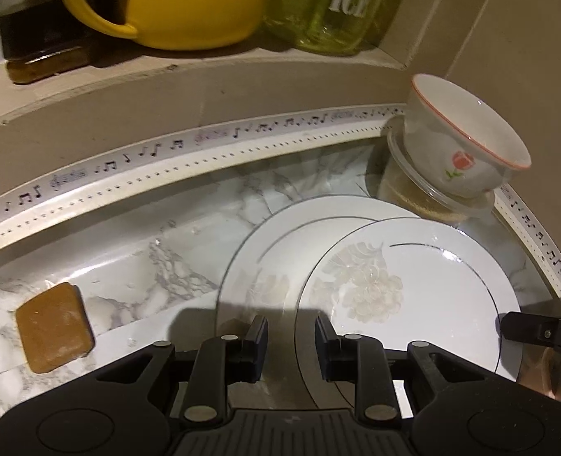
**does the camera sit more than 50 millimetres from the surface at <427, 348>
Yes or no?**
Yes.

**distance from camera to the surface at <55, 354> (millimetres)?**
138 millimetres.

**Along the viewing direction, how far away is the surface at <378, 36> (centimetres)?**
24 centimetres.

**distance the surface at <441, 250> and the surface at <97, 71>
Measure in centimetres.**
24 centimetres.

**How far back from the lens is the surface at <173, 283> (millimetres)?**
197 millimetres.

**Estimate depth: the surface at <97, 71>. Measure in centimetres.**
13 centimetres.

